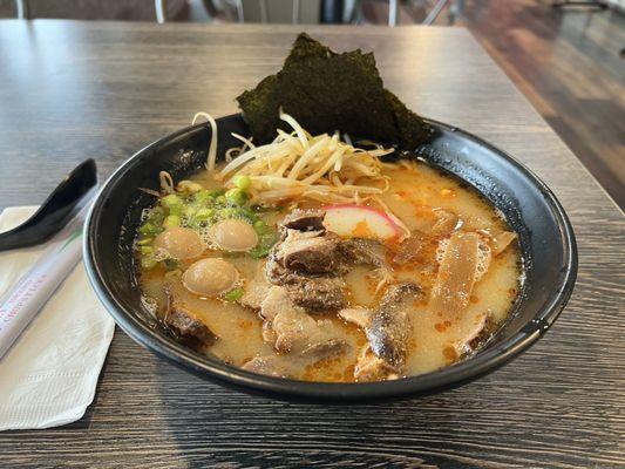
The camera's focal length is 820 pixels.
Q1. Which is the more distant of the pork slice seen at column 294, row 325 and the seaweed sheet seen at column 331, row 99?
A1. The seaweed sheet.

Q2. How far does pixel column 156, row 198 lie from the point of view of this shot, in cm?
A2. Around 41.4 centimetres.

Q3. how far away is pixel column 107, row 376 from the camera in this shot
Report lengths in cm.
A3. Around 35.4 centimetres.

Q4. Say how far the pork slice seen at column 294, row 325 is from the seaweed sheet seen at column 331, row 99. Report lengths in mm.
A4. Around 159 millimetres.

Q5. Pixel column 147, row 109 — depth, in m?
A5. Around 0.580 metres.

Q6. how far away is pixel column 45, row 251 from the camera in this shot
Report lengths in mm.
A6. Around 413 millimetres.

